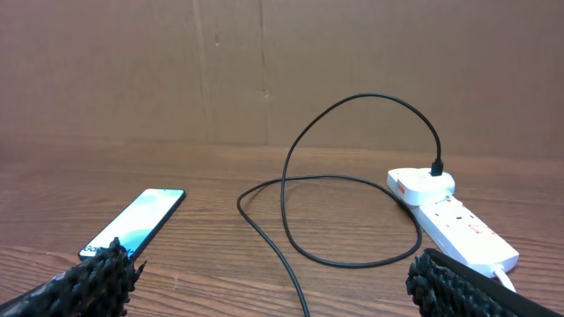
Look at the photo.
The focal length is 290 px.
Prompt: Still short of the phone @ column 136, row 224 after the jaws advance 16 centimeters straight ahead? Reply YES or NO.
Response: YES

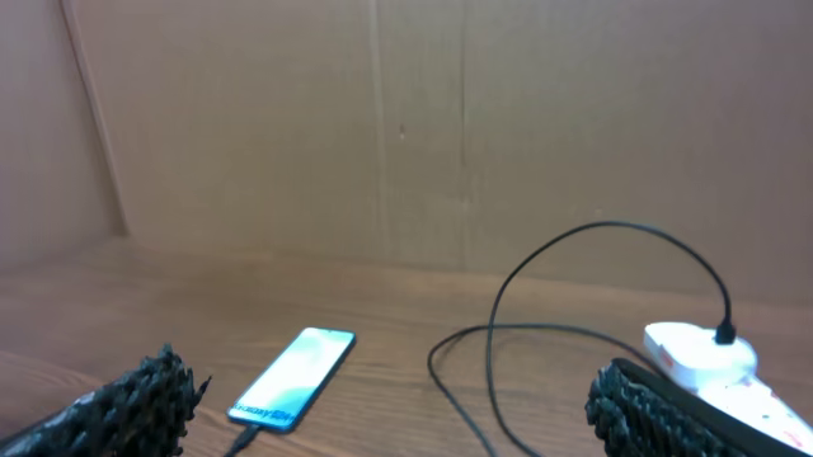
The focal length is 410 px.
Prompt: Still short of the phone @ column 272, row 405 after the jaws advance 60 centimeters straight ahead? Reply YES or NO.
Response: NO

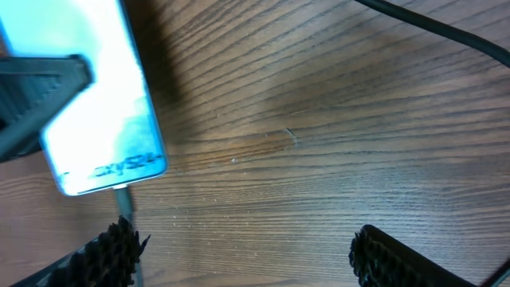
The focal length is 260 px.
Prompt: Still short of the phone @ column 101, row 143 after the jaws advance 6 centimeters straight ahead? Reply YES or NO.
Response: YES

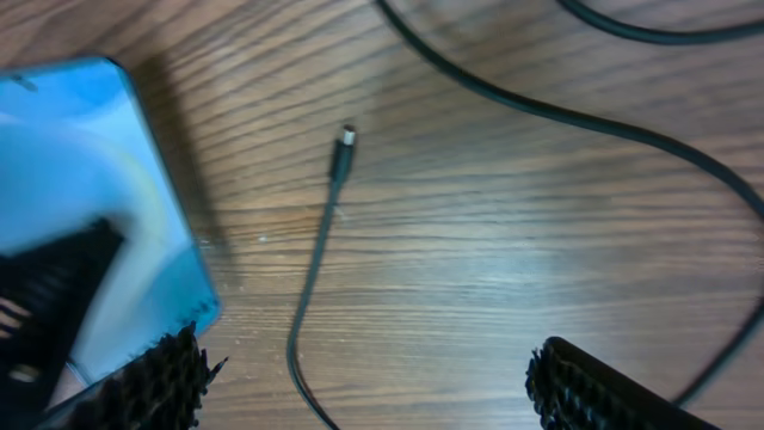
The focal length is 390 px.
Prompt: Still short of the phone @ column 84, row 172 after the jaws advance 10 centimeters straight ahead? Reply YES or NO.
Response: NO

